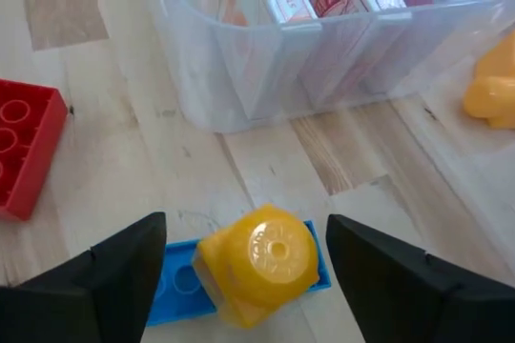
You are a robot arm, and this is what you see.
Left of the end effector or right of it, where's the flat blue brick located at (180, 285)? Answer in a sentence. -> Relative to the end effector, the flat blue brick located at (180, 285) falls on the left.
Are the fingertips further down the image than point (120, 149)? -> Yes.
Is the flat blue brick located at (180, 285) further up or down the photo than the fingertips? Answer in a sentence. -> In the photo, the flat blue brick located at (180, 285) appears further down.
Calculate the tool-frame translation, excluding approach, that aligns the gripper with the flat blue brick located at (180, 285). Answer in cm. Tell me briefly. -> Shift 2.7 cm left and 4.1 cm down.
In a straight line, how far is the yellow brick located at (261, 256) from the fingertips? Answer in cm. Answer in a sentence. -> The Euclidean distance from the gripper fingertips to the yellow brick located at (261, 256) is 2.3 cm.
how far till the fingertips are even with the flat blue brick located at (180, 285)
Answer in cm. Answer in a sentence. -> Counting only the direction the gripper points, the flat blue brick located at (180, 285) is ahead of the jaw tips by 1.7 cm.
